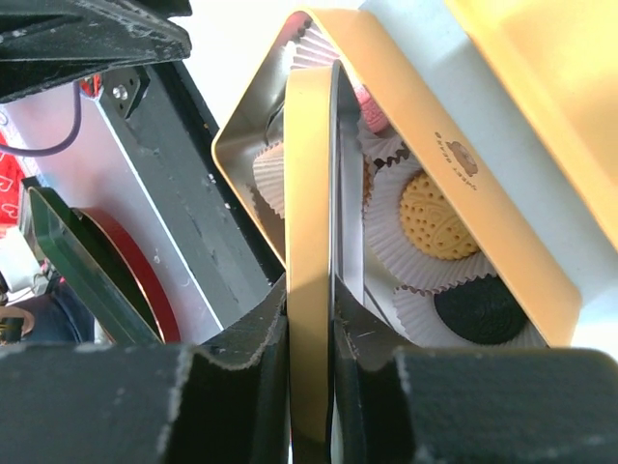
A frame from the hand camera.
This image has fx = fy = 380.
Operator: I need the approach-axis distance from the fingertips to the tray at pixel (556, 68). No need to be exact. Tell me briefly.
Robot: About 0.06 m.
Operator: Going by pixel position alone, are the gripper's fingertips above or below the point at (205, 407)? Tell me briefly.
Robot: The gripper's fingertips appear above the point at (205, 407) in the image.
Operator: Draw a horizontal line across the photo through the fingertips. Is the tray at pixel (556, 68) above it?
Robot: Yes.
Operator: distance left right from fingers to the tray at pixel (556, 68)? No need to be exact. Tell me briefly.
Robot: Approximately 0.10 m to the right.
